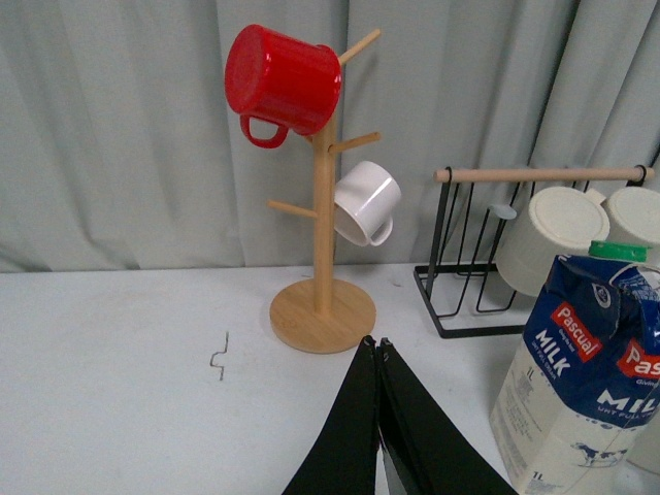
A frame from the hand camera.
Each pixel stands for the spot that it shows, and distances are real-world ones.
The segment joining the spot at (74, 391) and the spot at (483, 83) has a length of 20.7 in.
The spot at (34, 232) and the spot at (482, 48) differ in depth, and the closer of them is the spot at (482, 48).
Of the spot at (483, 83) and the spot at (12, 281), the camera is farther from the spot at (12, 281).
